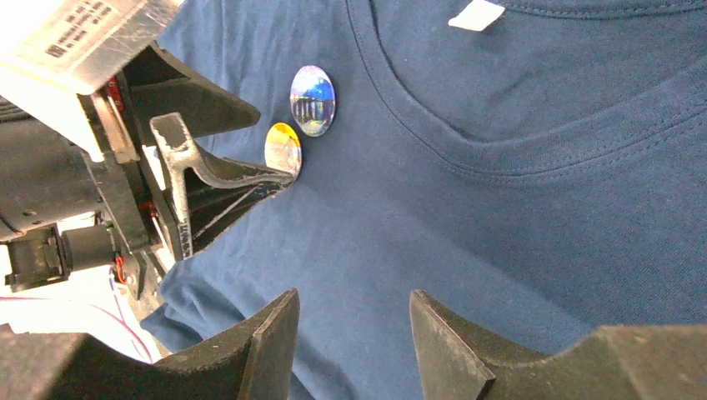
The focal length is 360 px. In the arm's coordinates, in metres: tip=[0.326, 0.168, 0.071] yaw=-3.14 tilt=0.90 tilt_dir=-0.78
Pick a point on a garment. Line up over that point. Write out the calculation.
Garment: pixel (499, 187)
Spot straight below the gripper: (430, 260)
Error right in the picture: about 0.034 m
Error up in the picture: about 0.041 m
Picture right, in the arm's axes = (cos(yaw), sin(yaw)) = (cos(-3.14), sin(-3.14)) = (-1.000, -0.002)
Picture up, in the arm's axes = (-sin(yaw), cos(yaw)) = (0.002, -1.000)
Move = error right * picture right + error up * picture up = 0.034 * (-1.000, -0.002) + 0.041 * (0.002, -1.000) = (-0.034, -0.041) m
Goal = tip + move = (0.326, 0.168) + (-0.034, -0.041) = (0.292, 0.127) m
Distance to move = sqrt((-0.034)^2 + (-0.041)^2) = 0.053 m
Lined up before the move (within 0.02 m)? 0.053 >= 0.02, so no
